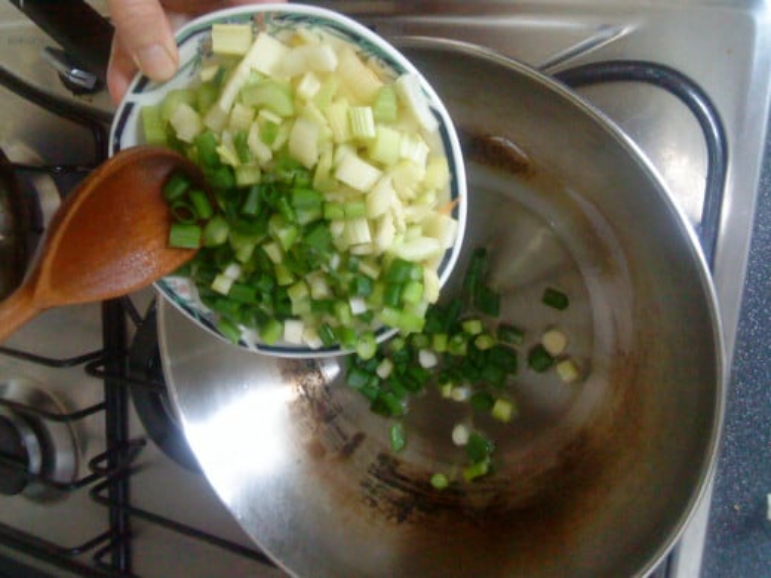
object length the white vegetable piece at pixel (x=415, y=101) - 0.031 m
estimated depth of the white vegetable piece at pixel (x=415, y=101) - 0.503 m
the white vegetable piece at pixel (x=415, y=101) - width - 0.011 m
